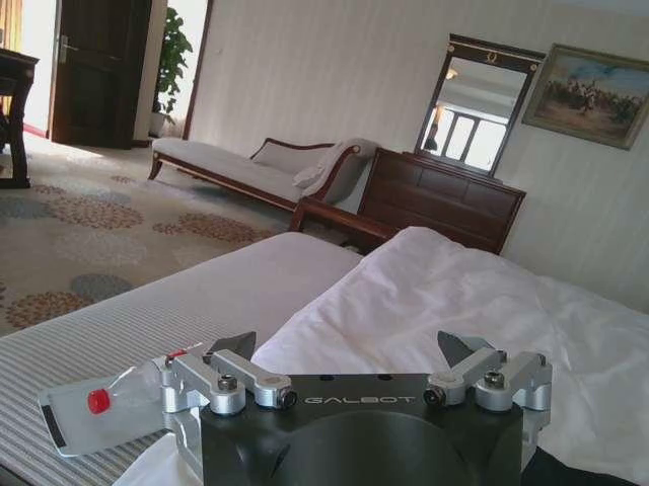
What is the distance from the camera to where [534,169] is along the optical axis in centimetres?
325.6

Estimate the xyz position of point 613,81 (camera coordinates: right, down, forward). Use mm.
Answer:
(2152, -1258, 2980)

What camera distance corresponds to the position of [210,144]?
4.16 meters

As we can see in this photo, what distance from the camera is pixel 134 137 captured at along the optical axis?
465.7 cm

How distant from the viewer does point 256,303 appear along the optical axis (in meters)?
1.04

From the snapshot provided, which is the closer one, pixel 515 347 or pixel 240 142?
pixel 515 347

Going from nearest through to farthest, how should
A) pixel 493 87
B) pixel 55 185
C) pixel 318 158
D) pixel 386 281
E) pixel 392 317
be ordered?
pixel 392 317 < pixel 386 281 < pixel 55 185 < pixel 493 87 < pixel 318 158

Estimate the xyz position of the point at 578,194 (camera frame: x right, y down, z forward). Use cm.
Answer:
(202.3, -43.1, 318.8)

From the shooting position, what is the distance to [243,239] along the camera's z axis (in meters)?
2.81

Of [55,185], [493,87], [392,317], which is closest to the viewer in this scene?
[392,317]

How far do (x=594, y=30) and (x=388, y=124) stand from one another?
1.65m

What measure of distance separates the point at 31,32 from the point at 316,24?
263.8 centimetres

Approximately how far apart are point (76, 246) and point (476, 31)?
3.26m

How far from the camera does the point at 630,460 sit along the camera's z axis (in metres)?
0.54

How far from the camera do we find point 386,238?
1720mm

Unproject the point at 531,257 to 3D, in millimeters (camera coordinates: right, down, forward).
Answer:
(1742, 79, 3378)

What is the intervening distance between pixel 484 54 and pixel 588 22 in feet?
2.44

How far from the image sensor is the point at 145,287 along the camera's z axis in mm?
970

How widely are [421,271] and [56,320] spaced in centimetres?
85.9

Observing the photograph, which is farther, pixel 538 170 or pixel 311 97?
pixel 311 97

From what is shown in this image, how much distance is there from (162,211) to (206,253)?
73.2cm

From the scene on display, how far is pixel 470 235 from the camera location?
10.048 feet
